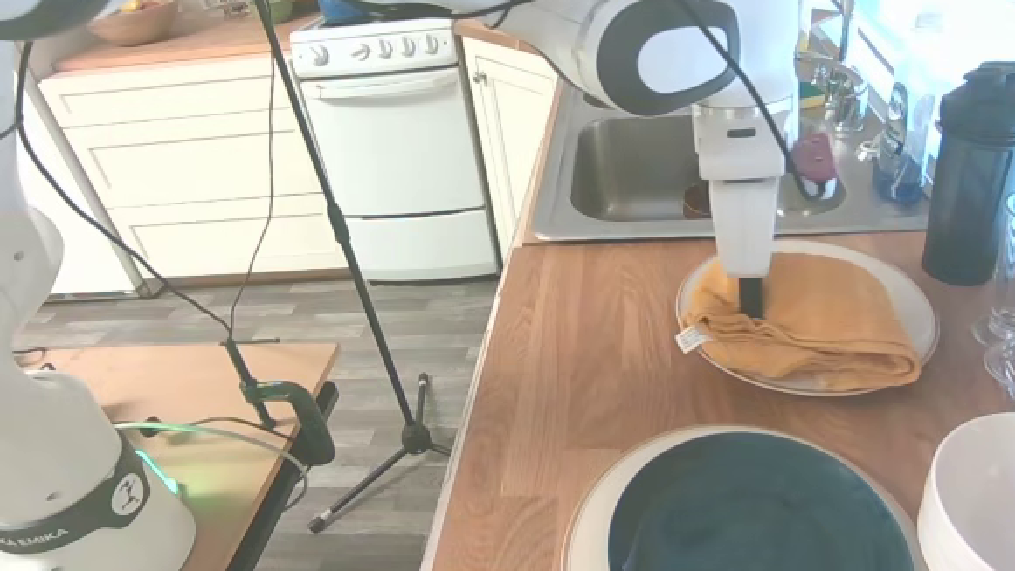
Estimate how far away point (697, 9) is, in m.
0.483
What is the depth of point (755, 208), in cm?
51.7
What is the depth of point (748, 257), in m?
0.531
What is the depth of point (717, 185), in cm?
53.1
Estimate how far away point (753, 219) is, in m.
0.519
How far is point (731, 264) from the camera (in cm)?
53.7
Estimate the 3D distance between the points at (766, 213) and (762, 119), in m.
0.078
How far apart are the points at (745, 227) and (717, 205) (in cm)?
2.7
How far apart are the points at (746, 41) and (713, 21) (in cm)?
4.2
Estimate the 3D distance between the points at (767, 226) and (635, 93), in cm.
14.3
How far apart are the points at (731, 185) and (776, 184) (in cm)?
3.4
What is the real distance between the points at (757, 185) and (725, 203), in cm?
2.7
